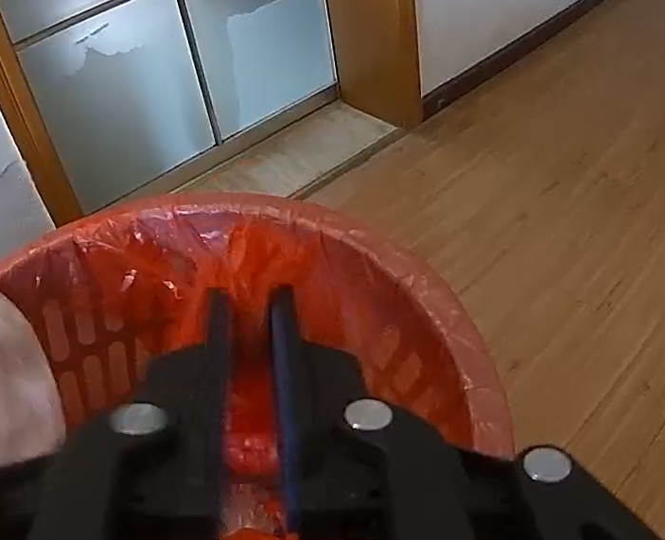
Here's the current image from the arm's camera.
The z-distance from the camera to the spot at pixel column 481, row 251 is 1.3 m.
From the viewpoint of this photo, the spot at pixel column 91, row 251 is 0.3 m away.
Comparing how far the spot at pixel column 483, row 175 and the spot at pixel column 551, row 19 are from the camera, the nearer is the spot at pixel column 483, row 175.
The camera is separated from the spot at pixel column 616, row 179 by 1.4 m.
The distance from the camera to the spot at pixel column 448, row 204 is 1.4 m.
